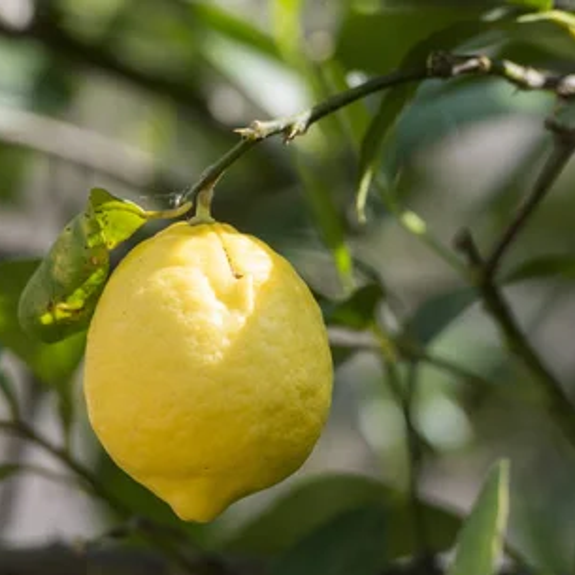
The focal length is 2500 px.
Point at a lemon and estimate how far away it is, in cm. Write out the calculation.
Location: (206, 366)
Edge pixels: (198, 223), (213, 517)
Apparent span = sqrt((213 - 198)**2 + (517 - 223)**2) = 294 px
Physical span ~ 8.4 cm
Depth = focal length * physical span / apparent span = 2500 * 8.4 / 294 = 71.4 cm
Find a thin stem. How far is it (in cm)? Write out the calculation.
Location: (300, 123)
Edge pixels: (183, 195), (432, 66)
Apparent span = sqrt((432 - 183)**2 + (195 - 66)**2) = 280 px
Physical span ~ 8.1 cm
Depth = focal length * physical span / apparent span = 2500 * 8.1 / 280 = 72.3 cm
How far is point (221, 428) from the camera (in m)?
0.704
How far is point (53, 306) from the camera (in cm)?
73.4
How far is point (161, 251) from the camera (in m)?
0.726
